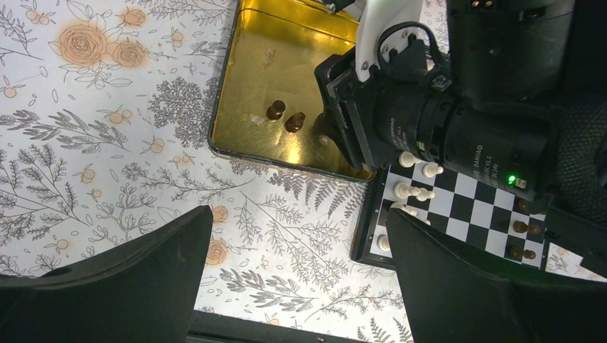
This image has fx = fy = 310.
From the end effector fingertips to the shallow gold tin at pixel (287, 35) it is 26.8 centimetres.
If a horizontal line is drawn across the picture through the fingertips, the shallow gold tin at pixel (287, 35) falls above it.
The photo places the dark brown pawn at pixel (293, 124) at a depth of 32.6 centimetres.
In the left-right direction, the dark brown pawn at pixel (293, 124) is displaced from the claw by 1.0 centimetres left.
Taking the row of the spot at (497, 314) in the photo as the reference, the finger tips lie above it.
